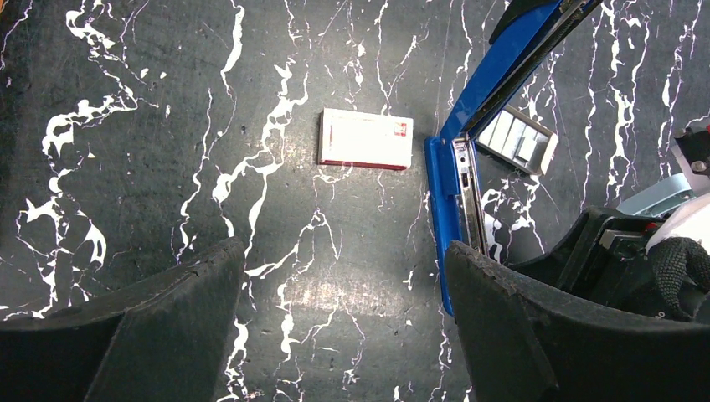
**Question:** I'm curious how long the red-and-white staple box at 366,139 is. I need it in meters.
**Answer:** That's around 0.070 m.

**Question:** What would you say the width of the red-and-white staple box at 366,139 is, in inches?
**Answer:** The red-and-white staple box at 366,139: about 1.5 in.

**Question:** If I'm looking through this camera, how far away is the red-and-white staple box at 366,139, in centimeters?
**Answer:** 26.4 cm or so.

